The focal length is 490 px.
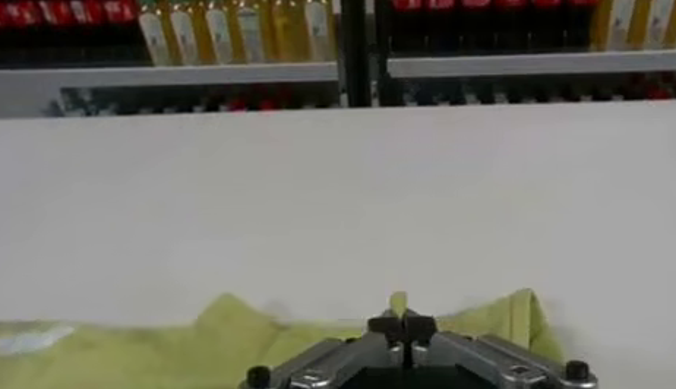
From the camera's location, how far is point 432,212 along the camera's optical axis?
0.378 meters

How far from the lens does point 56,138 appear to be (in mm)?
591

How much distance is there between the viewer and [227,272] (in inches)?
13.34

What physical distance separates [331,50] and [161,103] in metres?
0.567

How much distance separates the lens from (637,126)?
0.482m

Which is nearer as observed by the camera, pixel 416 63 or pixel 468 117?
pixel 468 117

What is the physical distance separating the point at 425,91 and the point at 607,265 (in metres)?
0.946

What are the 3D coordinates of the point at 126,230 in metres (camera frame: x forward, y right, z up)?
(0.400, -0.165, -0.029)

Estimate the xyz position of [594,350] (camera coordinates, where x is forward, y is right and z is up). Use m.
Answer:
(0.244, 0.139, -0.084)

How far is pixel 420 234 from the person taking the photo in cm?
35.6

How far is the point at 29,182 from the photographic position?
19.48 inches

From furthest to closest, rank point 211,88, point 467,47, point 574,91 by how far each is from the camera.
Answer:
point 211,88 → point 574,91 → point 467,47

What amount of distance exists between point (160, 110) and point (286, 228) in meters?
1.088

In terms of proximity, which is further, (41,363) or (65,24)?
(65,24)

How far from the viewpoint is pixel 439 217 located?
37.3 centimetres

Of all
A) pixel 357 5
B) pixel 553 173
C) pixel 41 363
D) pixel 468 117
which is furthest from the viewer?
pixel 357 5

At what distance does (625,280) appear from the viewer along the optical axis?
0.948 ft

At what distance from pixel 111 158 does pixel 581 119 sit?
50.0cm

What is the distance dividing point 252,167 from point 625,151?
0.359 m

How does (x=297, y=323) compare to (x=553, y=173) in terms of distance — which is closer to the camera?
(x=297, y=323)

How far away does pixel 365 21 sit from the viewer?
0.930m

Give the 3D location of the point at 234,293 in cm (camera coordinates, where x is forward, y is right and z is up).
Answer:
(31.9, -6.6, -6.4)

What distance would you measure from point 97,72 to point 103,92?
27.5 cm
